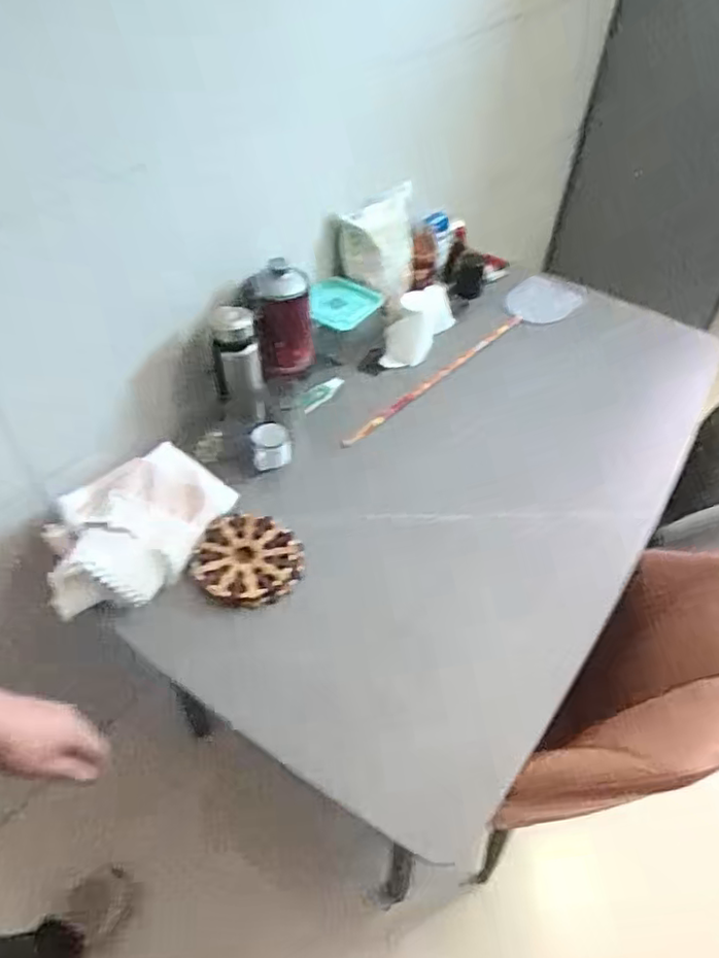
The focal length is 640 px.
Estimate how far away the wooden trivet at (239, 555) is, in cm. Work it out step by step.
Edges: (189, 562), (304, 562)
Physical span ≈ 18.3 cm
Apparent span = 304 - 189 = 115 px
Depth = focal length · physical span / apparent span = 640 · 18.3 / 115 = 101.8 cm
